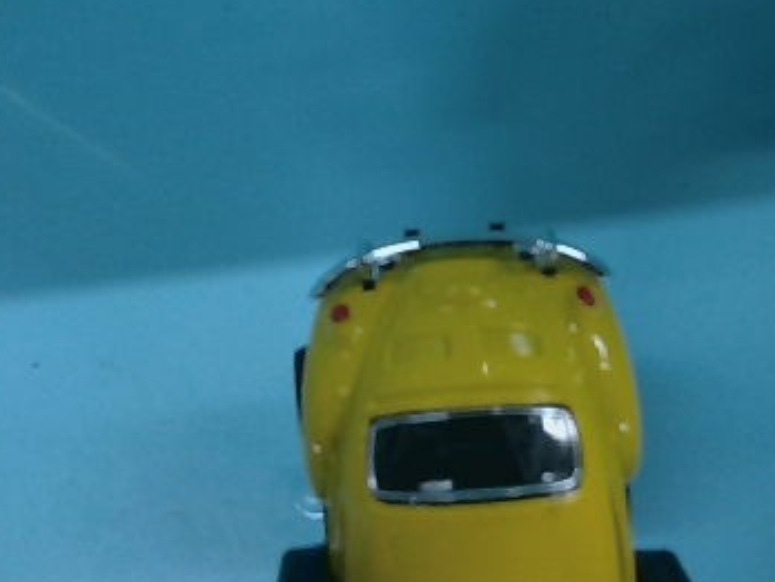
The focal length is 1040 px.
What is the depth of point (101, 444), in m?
0.21
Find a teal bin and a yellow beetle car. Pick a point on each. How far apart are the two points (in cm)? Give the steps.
Teal bin: at (94, 23), depth ~ 19.7 cm
Yellow beetle car: at (471, 413), depth ~ 13.4 cm
Offset in the image plane ~ 9.2 cm
Depth offset = 19.7 - 13.4 = 6.3 cm
Straight-line distance = sqrt(offset in the image plane**2 + depth offset**2) = sqrt(9.2**2 + 6.3**2) = 11.2 cm
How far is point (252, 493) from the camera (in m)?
0.21
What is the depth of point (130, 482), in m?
0.21
